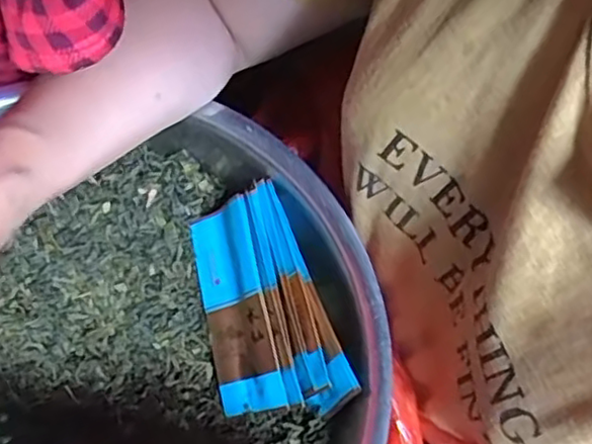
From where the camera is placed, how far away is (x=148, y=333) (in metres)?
0.415

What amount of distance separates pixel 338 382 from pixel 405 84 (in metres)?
0.161

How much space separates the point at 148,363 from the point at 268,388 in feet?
0.278

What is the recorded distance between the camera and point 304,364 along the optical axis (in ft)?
1.233

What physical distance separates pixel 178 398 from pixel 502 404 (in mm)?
207

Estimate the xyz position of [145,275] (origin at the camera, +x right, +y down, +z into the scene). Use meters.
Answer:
(-0.095, 0.034, 0.415)

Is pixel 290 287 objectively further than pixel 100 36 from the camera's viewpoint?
Yes

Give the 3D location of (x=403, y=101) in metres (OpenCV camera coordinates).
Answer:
(0.049, -0.056, 0.318)

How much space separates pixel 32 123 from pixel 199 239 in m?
0.149

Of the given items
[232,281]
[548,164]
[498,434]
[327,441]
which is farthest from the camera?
[232,281]

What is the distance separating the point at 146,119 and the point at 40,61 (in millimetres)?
64

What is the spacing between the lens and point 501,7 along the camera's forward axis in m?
0.276

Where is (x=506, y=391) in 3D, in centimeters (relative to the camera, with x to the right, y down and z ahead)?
(9.2, 7.5, 30.3)

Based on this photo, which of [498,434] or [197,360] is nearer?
[498,434]

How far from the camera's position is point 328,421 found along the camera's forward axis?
38.0 centimetres

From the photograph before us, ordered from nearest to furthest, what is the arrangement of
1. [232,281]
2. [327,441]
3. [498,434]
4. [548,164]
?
[548,164]
[498,434]
[327,441]
[232,281]

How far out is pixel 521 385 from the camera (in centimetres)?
29.6

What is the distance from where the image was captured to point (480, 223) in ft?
1.090

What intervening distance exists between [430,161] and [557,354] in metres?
0.105

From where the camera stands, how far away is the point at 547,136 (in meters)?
0.272

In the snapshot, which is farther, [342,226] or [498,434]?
[342,226]

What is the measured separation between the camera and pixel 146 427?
389mm

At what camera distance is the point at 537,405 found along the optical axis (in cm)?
28.9
